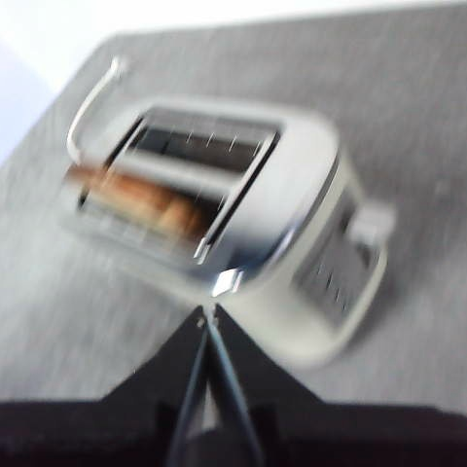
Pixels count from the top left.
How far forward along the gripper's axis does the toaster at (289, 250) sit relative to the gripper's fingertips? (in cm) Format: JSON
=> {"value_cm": 13.3}
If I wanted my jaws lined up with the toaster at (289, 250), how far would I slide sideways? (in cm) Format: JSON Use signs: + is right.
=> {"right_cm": 4.7}
